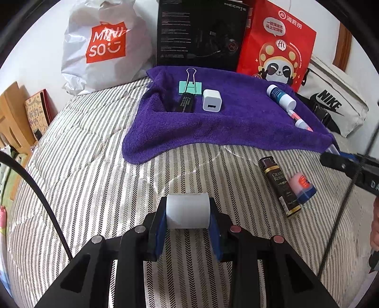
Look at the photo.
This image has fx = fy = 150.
Input: Which is more close to camera, the white charger @ (211,101) or the pink-and-blue stick @ (302,186)?
Output: pink-and-blue stick
Input: Looking at this photo, what's the depth of point (270,86) (centimeters)?
Output: 27.3
Input: Could you estimate how far the black stick @ (186,103) is from the camera (centimeters)?
Output: 20.3
Input: With the white cylinder @ (188,209) as zero, what's the depth of point (113,72) (centimeters)?
Output: 13.6
Input: I'd like the distance from the camera to the green binder clip @ (190,86). Report lengths in centimeters.
Output: 23.8
Input: Compute the depth of point (125,123) in camera coordinates. Report lengths in centimeters.
Output: 19.2
Input: distance camera point (143,168)
Report lengths in centimeters.
Output: 14.8
